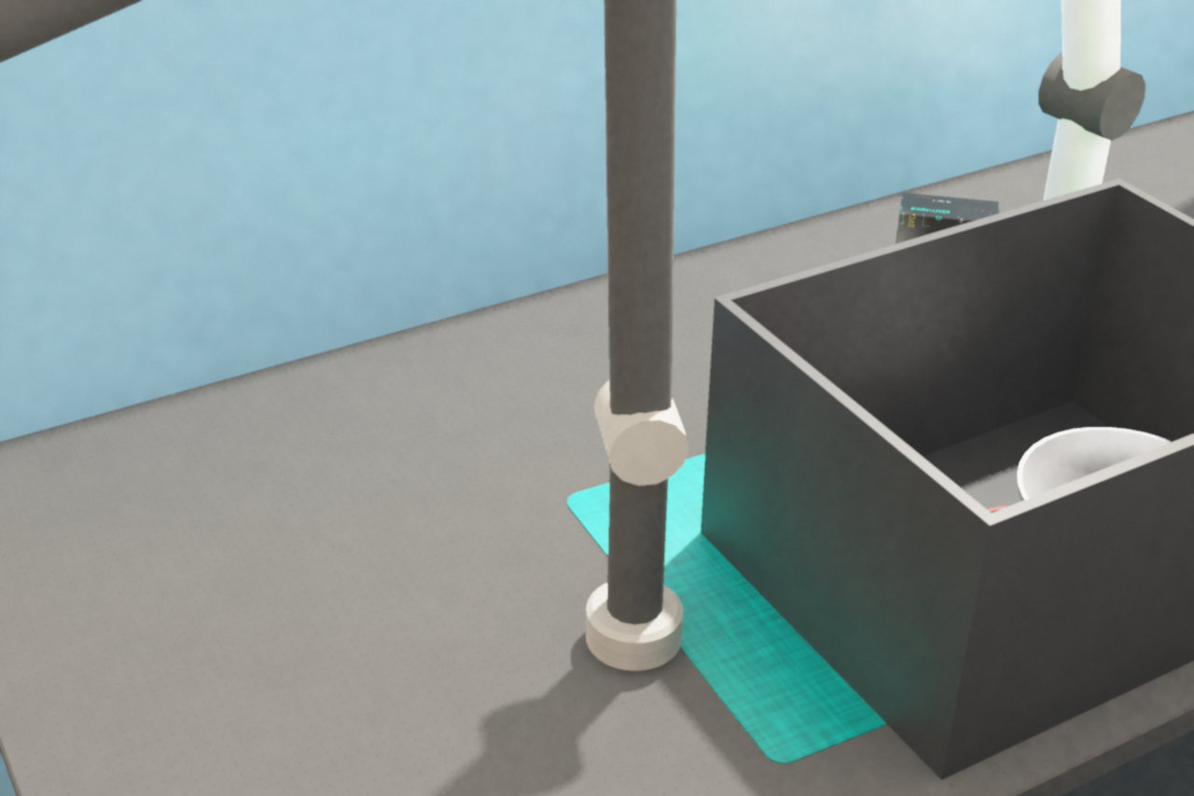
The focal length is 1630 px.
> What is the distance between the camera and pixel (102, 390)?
Roughly 1.43 m
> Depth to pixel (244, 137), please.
Roughly 1.37 m
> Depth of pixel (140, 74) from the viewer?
Roughly 1.30 m
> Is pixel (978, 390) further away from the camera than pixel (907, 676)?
Yep
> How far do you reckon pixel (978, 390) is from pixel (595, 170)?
Roughly 0.44 m
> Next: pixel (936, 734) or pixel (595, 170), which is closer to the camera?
Pixel (936, 734)
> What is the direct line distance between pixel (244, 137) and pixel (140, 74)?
Roughly 0.11 m
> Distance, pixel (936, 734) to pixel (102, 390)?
Roughly 0.78 m
